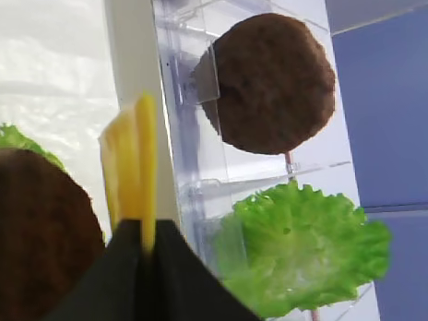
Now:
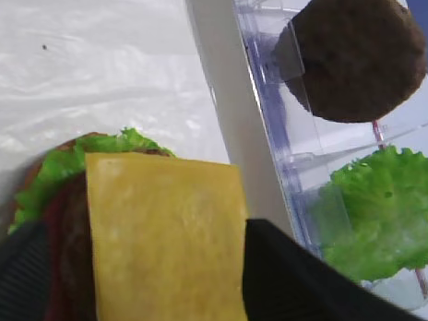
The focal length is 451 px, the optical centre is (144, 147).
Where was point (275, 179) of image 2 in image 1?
[174, 202]
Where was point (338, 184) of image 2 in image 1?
[240, 215]
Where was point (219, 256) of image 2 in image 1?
hidden
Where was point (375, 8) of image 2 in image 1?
[292, 42]
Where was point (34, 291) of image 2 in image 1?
on the gripper
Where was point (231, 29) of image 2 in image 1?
[147, 40]
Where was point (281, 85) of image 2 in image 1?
[198, 108]
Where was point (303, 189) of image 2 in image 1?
[207, 217]
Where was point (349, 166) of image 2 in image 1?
[252, 197]
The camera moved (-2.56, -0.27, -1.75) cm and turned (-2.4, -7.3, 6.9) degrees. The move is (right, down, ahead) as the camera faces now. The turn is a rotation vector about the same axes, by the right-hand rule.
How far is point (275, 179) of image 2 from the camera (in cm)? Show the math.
In image 1: (174, 202)
Lens distortion: small
Without the rotation = (174, 202) rotated by (2.4, 7.3, -6.9) degrees = (238, 176)
Shift in x = 238 − 275 = -37 px
Pixels from centre = 238 − 144 = 94 px
Depth = (focal length × move right − pixels from centre × move ahead) ÷ shift = (451 × (-2.56) − 94 × (-1.75)) ÷ (-37) = (-1154.56 − (-164.5)) ÷ (-37) = -990.06 ÷ (-37) = 26.8 cm
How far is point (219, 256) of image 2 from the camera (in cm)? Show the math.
In image 1: hidden, so can't triangulate
Depth by eye ≈ 18.4 cm
